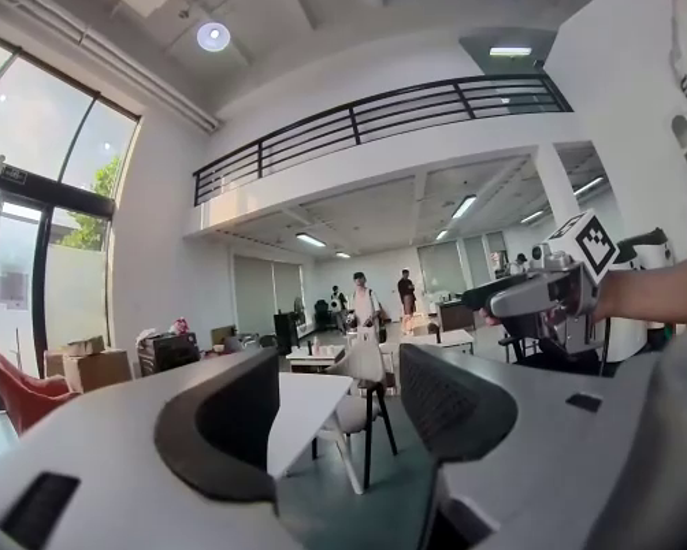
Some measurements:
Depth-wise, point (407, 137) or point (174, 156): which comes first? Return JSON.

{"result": "point (407, 137)"}

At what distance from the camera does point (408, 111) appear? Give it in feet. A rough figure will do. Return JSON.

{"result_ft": 7}

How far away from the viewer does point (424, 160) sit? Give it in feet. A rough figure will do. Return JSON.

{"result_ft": 7}

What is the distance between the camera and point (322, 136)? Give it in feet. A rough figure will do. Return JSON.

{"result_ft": 8}

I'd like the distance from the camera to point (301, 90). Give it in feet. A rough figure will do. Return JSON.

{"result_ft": 9}

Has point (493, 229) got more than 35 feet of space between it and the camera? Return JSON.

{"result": false}

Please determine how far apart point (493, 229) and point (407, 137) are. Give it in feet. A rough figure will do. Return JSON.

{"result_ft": 14}

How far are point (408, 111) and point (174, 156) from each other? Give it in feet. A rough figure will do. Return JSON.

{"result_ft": 13}

